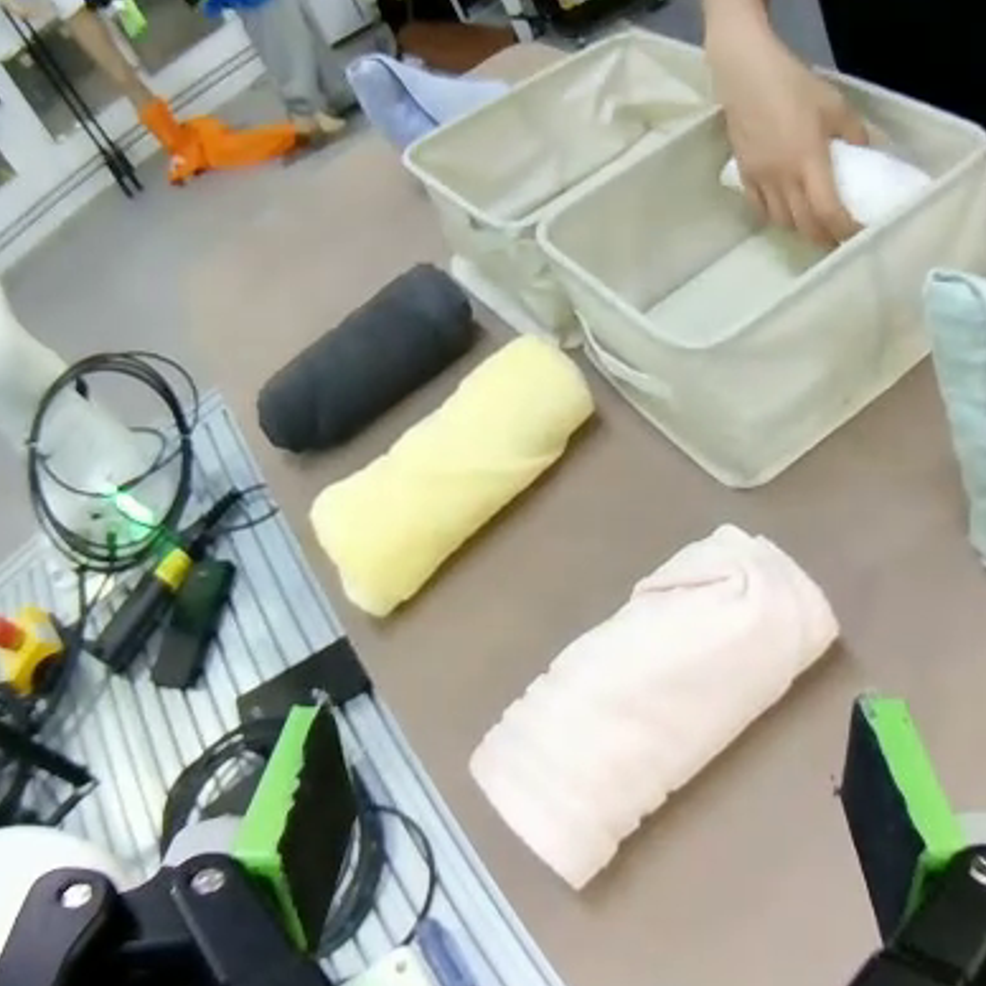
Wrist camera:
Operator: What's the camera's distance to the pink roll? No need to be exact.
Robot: About 0.47 meters
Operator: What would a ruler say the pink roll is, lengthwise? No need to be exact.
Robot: About 0.21 meters
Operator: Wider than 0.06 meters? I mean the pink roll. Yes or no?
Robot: Yes
